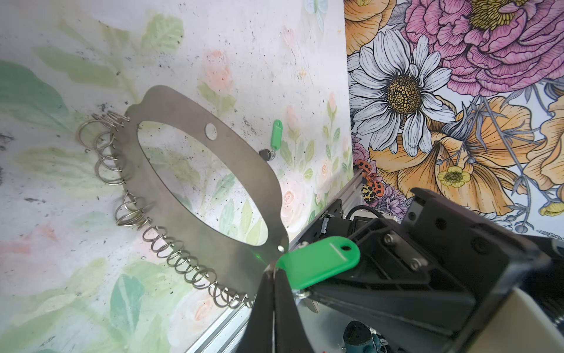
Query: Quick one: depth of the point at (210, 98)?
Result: around 0.238 meters
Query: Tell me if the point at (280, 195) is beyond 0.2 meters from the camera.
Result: no
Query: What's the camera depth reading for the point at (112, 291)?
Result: around 0.172 meters
